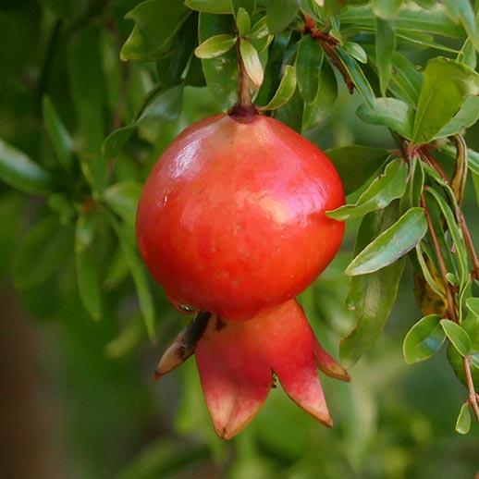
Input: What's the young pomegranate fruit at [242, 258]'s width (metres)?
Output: 0.048 m
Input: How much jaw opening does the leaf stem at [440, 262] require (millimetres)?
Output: 2 mm
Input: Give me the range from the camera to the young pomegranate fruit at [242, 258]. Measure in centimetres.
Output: 42.6 cm
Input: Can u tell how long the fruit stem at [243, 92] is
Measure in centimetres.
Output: 2.2 cm
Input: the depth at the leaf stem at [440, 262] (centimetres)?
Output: 46.5 cm
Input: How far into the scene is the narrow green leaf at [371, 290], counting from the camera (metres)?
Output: 0.475 m
